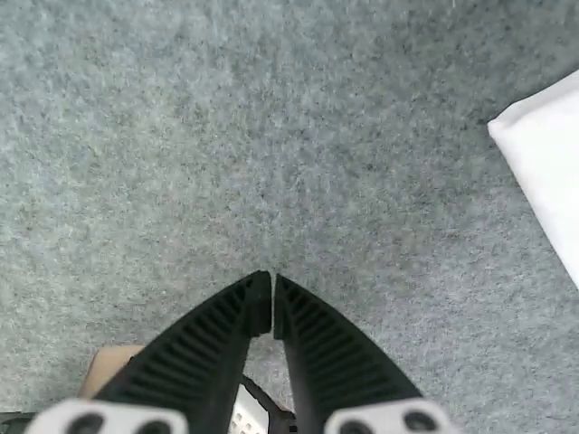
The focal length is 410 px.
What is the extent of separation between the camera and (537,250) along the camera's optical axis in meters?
0.218

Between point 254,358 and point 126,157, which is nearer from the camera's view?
point 126,157

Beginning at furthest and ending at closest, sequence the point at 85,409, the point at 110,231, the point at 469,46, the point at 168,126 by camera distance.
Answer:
the point at 110,231
the point at 168,126
the point at 469,46
the point at 85,409

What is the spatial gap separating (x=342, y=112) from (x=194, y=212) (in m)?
0.092

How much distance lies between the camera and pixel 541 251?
0.218 m

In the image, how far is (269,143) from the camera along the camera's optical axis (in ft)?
0.650

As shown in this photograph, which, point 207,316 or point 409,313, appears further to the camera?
point 409,313

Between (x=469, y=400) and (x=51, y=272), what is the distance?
0.887 feet

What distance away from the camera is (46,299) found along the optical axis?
24.6 cm

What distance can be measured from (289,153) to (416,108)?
0.063 metres

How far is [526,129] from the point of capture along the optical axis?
0.570ft

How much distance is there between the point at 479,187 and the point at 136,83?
17.2 cm

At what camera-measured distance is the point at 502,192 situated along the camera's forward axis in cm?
20.5

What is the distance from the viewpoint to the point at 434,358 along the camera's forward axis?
25.2 centimetres

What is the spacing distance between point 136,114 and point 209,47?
1.89 inches

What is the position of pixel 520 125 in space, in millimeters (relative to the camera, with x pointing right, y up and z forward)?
(95, 39, 174)

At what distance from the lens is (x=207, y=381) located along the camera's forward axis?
0.289 ft

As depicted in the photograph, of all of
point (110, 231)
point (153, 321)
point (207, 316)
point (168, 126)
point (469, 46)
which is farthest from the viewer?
point (153, 321)

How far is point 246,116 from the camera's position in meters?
0.193

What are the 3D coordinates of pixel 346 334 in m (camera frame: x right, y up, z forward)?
(0.012, -0.030, 0.104)

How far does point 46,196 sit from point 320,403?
19.7 cm

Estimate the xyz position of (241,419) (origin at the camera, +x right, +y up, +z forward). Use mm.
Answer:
(-35, -129, 261)

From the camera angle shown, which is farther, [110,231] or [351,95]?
[110,231]
